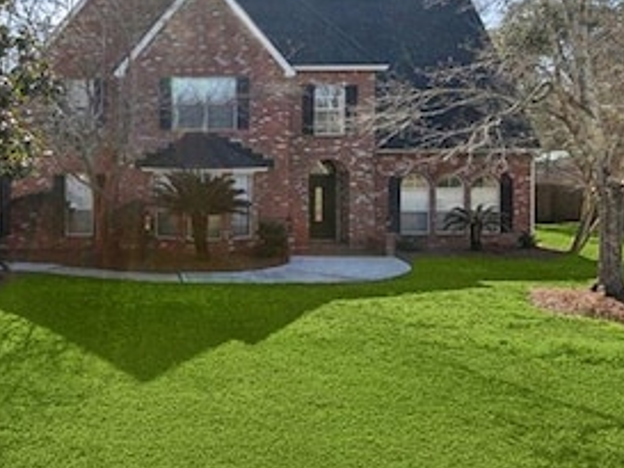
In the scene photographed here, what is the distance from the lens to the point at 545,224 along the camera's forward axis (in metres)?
33.3

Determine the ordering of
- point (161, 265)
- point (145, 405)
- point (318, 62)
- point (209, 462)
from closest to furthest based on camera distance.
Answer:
1. point (209, 462)
2. point (145, 405)
3. point (161, 265)
4. point (318, 62)

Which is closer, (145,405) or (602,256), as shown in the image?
(145,405)

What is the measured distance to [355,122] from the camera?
793 inches

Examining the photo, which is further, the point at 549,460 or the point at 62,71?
the point at 62,71

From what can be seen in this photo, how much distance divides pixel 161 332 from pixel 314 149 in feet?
38.4

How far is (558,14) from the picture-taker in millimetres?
15250

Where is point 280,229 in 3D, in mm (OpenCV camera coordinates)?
(-951, -161, 19243)

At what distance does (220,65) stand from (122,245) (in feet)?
19.1

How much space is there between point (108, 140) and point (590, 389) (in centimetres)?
1258

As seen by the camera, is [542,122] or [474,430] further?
[542,122]

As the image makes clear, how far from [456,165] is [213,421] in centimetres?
1710

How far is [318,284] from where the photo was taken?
52.9ft

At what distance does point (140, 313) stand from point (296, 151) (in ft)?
34.0

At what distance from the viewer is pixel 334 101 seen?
21.9 m

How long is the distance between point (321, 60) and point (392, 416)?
1530cm

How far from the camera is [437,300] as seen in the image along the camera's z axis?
14.6 m

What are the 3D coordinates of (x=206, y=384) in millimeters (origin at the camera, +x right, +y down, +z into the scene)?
(-1370, 1887, 9003)

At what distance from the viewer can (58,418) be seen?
773 centimetres

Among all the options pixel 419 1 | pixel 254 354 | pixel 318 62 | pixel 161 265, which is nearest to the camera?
pixel 254 354

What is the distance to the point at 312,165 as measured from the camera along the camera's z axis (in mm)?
21923

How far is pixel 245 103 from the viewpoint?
20065 millimetres

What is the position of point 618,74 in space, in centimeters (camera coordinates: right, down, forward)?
(606, -328, 1497)
